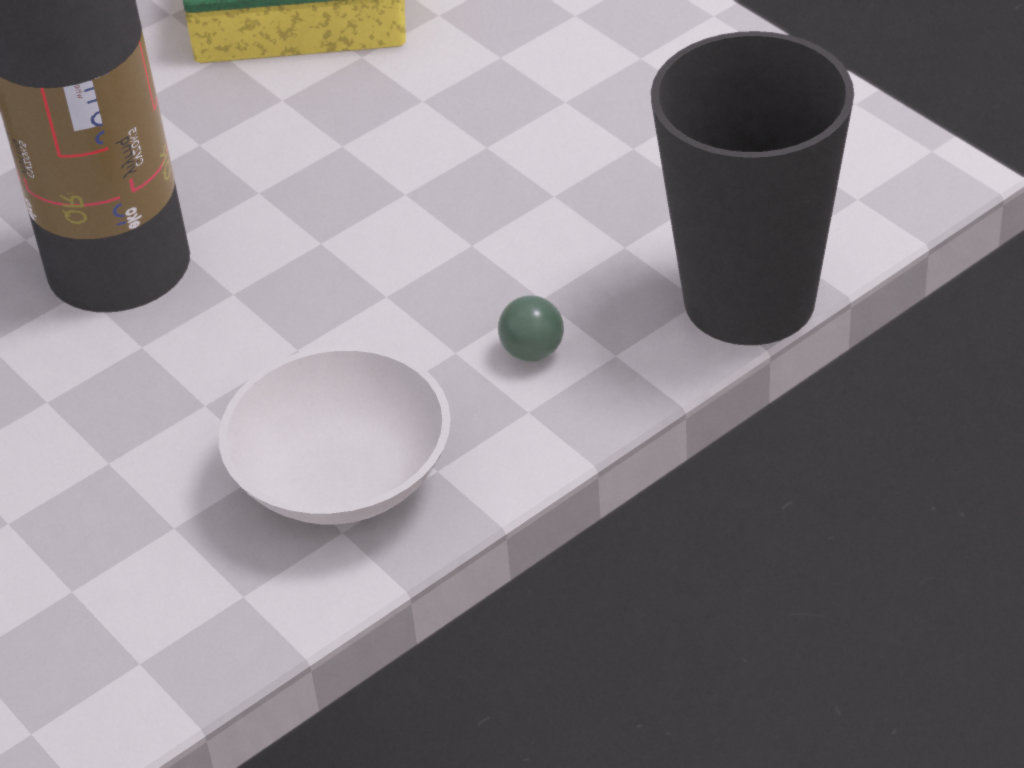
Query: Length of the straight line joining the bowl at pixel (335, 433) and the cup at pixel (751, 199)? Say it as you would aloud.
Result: Eighteen centimetres.
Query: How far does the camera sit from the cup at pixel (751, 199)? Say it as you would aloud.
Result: Eighty-five centimetres.
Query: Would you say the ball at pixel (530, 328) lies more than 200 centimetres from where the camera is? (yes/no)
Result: No.
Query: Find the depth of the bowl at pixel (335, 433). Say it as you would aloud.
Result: Eighty-nine centimetres.
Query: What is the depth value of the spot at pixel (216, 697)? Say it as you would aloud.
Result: Eighty-one centimetres.
